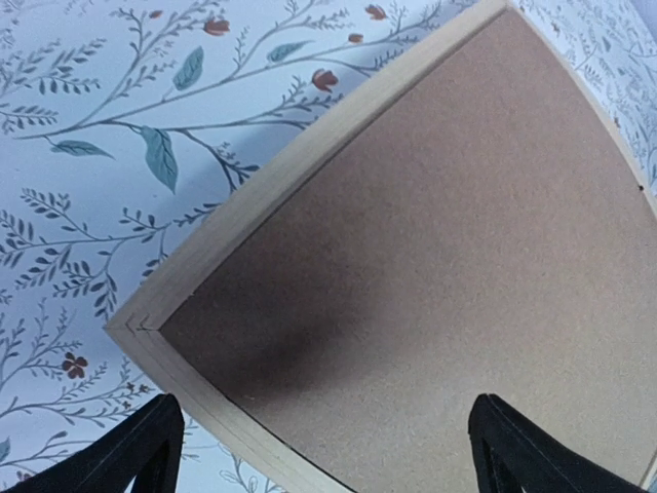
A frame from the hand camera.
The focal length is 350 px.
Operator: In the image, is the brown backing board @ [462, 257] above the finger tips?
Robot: Yes.
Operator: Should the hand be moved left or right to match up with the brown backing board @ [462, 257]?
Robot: Going by the photo, right.
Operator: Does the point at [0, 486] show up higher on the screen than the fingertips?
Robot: No.
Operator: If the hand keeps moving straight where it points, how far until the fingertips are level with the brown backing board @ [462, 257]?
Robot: The brown backing board @ [462, 257]: 78 mm.
